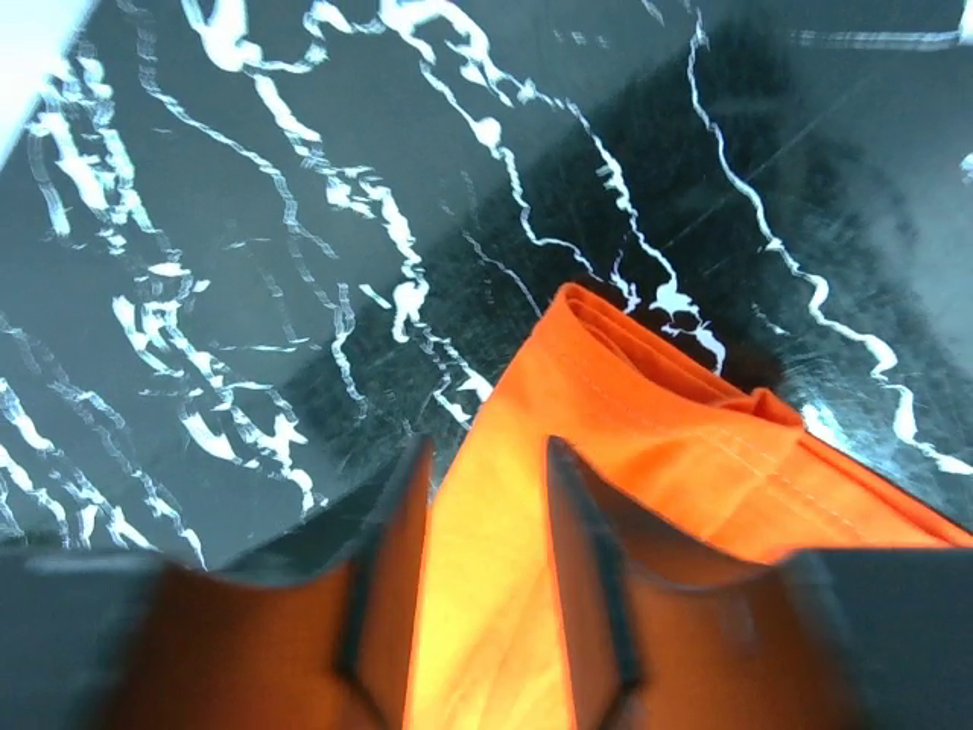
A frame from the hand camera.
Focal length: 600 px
Robot, how far are your fingertips from the orange hem at <608, 380>? Answer: 3.6 centimetres
